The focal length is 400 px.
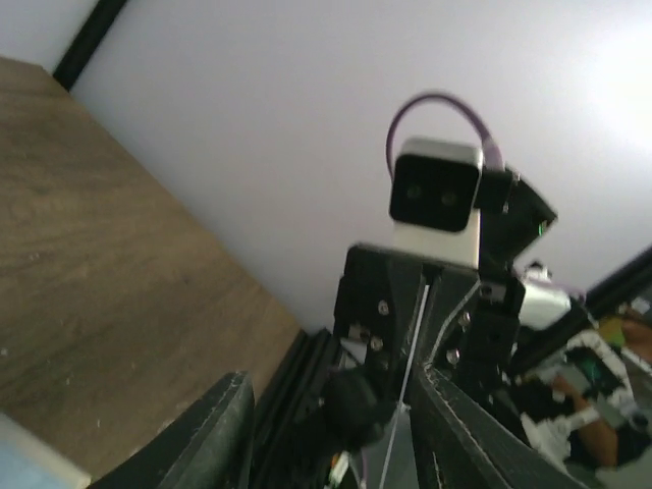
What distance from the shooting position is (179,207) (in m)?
0.748

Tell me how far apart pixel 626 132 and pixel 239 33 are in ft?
2.228

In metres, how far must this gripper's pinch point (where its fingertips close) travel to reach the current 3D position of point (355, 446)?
0.441

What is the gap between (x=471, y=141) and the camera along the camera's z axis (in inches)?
26.94

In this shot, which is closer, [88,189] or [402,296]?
[402,296]

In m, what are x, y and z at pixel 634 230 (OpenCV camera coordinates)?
(0.513, -0.029, 0.666)

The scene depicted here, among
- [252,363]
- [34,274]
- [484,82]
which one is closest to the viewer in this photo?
[34,274]

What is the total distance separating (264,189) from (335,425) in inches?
18.02

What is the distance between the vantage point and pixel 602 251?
2.243 feet

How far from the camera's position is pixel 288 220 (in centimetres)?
78.2

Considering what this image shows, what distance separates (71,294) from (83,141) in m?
0.348

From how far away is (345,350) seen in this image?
82.1 cm

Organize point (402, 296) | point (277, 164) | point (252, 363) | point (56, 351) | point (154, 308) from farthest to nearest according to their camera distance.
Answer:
point (277, 164), point (252, 363), point (154, 308), point (56, 351), point (402, 296)

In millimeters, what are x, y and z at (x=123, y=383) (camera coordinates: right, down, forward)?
(-215, 141, 413)

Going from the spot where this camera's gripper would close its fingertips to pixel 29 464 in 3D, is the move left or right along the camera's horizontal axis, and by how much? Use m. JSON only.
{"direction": "left", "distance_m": 0.227}

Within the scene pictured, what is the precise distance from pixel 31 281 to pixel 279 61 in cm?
53.0

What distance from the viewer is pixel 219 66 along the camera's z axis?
0.742 m

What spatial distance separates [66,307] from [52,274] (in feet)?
0.152

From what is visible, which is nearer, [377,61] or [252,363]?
[252,363]

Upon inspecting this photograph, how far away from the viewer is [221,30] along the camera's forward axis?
2.385ft

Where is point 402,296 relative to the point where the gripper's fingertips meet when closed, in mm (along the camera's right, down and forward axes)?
(34, -12, 94)

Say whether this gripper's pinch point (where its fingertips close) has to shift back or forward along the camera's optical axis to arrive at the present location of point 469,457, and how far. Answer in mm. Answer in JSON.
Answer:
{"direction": "back", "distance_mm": 37}

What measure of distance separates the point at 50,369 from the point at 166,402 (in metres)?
0.119

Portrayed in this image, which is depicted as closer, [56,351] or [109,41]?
[56,351]

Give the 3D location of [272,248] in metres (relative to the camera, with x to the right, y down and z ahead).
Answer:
(-0.115, 0.000, 0.800)

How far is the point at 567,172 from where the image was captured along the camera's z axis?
66.7cm

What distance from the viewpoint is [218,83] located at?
749mm
